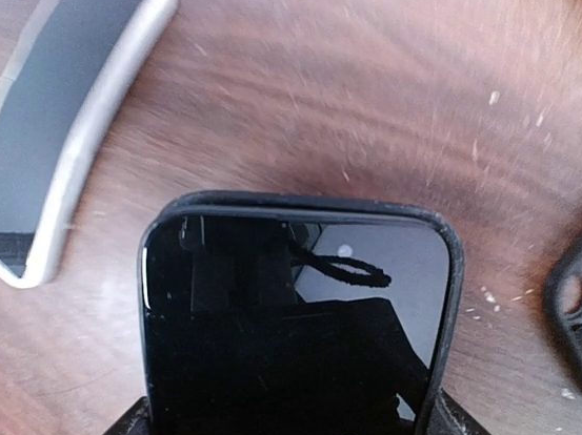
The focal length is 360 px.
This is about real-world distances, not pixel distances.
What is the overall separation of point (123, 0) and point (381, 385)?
0.174 metres

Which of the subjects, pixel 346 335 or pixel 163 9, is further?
pixel 163 9

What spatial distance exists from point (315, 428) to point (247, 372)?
0.074 feet

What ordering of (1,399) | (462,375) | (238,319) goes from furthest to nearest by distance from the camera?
(1,399), (462,375), (238,319)

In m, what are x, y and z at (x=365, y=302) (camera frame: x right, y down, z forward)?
(0.017, 0.019, 0.077)

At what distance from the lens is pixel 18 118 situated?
0.423ft

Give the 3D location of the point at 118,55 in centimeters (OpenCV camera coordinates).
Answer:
(-6.9, -6.6, 12.2)

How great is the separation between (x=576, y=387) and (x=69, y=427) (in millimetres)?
227

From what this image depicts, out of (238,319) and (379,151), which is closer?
(238,319)

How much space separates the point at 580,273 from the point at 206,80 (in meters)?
0.166

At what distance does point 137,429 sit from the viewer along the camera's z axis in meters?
0.069

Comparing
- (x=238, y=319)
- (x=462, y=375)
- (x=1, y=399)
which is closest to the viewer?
(x=238, y=319)

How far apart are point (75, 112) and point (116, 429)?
118mm

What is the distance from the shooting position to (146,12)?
12.3 cm

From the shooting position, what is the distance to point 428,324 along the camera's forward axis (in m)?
0.077

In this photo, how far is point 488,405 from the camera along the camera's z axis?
0.108 metres

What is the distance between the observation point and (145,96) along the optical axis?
13.3 cm

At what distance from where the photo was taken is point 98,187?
0.132m

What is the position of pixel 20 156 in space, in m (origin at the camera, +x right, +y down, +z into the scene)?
(-0.121, -0.029, 0.127)

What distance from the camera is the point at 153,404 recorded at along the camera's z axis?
0.250ft

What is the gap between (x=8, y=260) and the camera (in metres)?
0.124

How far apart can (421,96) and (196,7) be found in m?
0.102
